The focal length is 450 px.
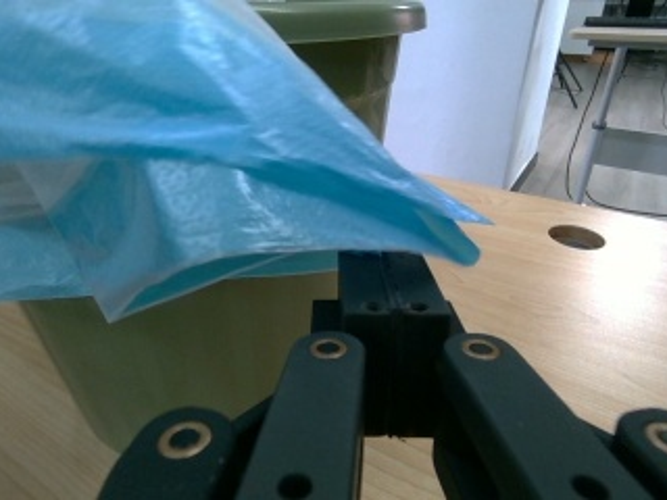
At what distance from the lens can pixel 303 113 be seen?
98mm

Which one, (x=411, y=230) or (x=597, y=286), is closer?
(x=411, y=230)

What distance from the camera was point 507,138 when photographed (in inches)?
68.02

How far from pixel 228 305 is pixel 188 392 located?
4.8cm

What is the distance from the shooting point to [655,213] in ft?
6.21

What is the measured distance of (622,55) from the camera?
58.25 inches

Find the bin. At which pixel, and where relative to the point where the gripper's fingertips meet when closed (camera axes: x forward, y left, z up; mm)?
[209,355], offset (68, 59, -36)

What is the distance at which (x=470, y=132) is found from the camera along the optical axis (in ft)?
5.83

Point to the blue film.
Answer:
(105, 126)

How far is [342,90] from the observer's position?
0.490 ft

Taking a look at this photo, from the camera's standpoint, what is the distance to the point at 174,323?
0.17 metres

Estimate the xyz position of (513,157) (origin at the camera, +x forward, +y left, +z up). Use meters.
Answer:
(1.825, -0.730, 0.376)

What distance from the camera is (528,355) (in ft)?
0.93

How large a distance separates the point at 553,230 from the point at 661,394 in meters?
0.21

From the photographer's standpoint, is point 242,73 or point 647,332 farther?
point 647,332

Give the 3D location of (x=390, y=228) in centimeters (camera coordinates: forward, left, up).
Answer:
(9.9, -1.3, 0.5)

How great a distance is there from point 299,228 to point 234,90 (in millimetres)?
32

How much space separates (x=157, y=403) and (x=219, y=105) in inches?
5.67
